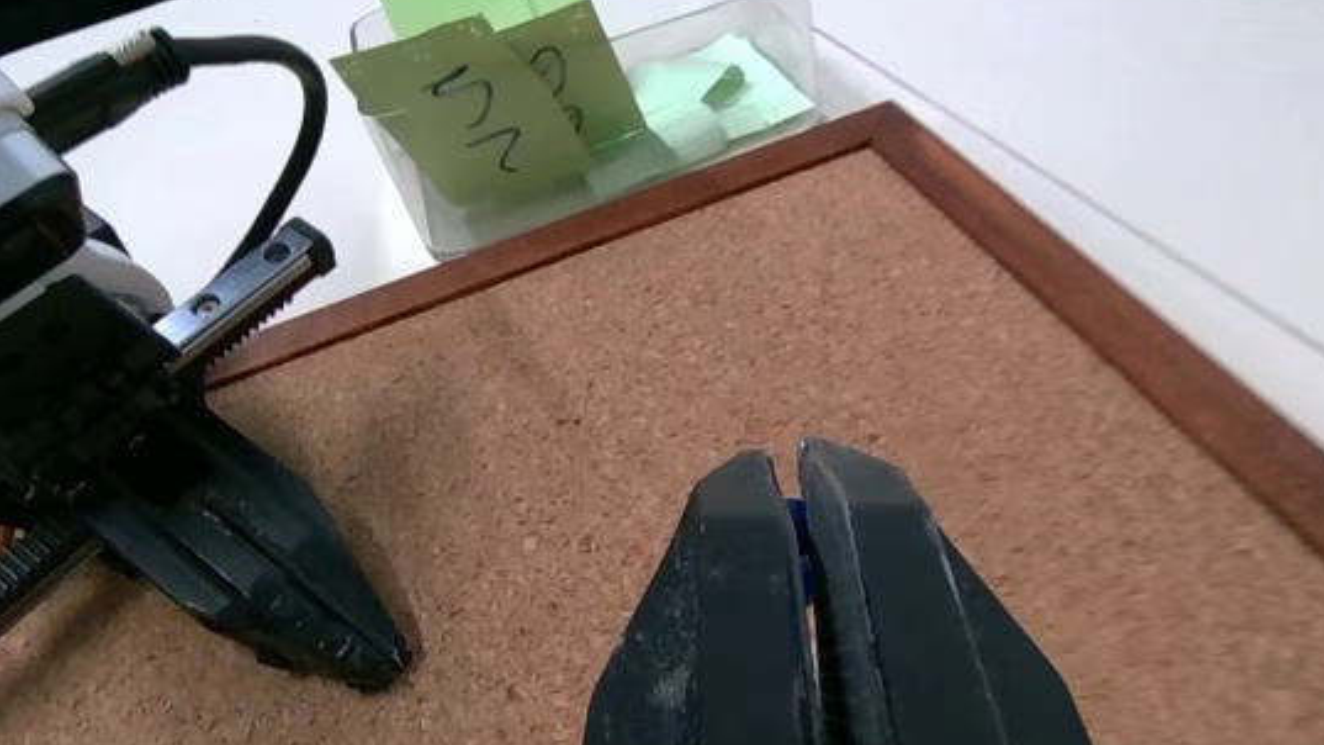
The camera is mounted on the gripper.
Q: Splitting the photo down the middle, which half would be wrong to throw away if the green note is needed, left or right?
A: left
Q: If this photo were flipped top-to-bottom, on which side of centre would the green note be: right or left?
A: left
